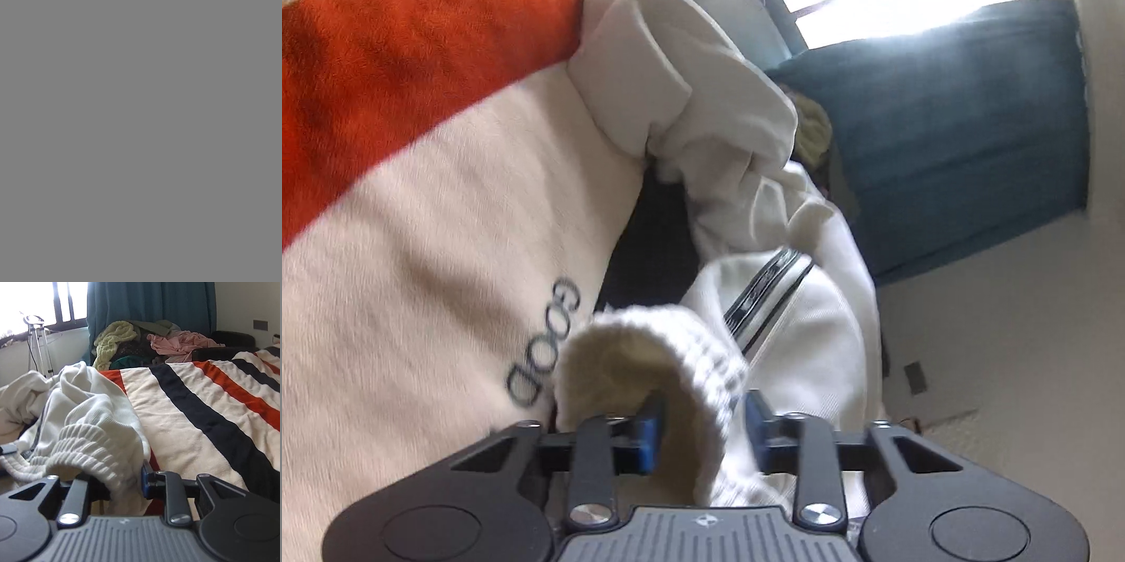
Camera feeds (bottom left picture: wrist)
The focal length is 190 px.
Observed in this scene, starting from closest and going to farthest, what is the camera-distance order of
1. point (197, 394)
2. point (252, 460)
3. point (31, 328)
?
1. point (252, 460)
2. point (197, 394)
3. point (31, 328)

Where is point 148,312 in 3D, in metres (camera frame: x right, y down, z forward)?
(0.097, -1.109, 1.716)

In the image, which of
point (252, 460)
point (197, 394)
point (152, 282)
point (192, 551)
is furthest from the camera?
point (152, 282)

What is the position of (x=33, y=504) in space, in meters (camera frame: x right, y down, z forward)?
(-0.039, 0.031, 0.058)

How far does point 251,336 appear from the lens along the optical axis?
4.852 ft

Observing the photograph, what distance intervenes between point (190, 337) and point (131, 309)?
0.677 m

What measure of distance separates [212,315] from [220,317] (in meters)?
0.104

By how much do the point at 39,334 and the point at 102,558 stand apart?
193.6 centimetres

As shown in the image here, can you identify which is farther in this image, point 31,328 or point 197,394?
point 31,328

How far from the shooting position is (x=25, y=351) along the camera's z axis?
5.223 feet

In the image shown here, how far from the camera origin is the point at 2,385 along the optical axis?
163.2 cm

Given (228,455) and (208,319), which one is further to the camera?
(208,319)

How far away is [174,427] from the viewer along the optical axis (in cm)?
41.5

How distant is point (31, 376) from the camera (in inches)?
18.15

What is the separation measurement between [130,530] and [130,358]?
1.441 meters

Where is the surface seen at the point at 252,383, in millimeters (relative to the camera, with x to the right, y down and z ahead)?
(442, -148, 641)

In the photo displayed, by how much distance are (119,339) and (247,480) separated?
1477mm

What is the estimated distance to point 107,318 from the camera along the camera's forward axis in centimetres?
160.1

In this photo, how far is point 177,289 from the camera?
1663 mm

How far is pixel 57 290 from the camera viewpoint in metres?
1.526

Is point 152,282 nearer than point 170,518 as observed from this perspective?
No

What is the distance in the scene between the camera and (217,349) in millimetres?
1290

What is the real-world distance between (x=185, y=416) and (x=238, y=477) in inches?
8.89
